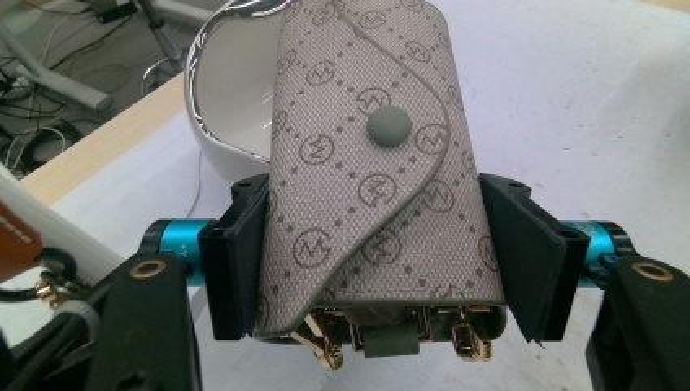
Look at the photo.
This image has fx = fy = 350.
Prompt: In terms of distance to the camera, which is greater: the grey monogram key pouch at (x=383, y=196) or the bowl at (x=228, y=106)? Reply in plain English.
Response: I'd go with the bowl.

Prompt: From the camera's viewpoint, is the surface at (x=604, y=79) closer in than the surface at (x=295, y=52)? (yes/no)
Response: No.

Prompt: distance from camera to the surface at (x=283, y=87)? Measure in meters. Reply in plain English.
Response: 0.088 m, roughly.

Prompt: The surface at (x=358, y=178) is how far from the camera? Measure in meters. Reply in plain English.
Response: Somewhere near 0.069 m.

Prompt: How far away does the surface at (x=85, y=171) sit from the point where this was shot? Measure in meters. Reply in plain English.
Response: It's 0.289 m away.

